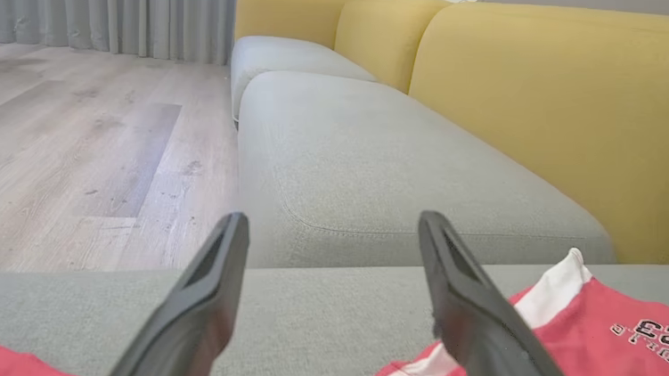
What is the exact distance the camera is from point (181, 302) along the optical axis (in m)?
0.077

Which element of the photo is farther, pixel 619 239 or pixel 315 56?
pixel 315 56

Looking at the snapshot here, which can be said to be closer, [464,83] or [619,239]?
[619,239]

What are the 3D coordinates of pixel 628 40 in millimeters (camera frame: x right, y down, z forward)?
(529, -265, 775)

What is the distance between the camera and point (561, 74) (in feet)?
2.953

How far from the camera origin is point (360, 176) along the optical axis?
2.195ft

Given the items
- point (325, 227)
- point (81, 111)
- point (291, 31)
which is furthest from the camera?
point (291, 31)

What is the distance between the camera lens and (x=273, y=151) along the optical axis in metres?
0.800

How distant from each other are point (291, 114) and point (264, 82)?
16.71 inches

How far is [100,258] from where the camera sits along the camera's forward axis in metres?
0.951

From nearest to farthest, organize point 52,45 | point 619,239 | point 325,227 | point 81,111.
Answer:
point 325,227 < point 619,239 < point 81,111 < point 52,45

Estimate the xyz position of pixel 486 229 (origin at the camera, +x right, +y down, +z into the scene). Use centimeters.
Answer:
(21.7, 5.9, 62.1)

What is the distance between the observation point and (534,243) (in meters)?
0.634

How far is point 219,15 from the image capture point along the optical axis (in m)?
3.261

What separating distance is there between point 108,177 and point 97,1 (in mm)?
2377

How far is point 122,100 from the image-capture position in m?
2.093

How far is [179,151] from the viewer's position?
5.239 ft

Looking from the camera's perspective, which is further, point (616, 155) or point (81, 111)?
point (81, 111)

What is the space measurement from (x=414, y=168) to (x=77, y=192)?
0.986 metres

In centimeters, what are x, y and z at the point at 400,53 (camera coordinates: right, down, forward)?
(25.2, -51.3, 167.2)

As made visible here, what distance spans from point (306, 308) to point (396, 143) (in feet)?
1.745

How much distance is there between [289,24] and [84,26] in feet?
5.353

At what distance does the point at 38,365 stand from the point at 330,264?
35.3 cm
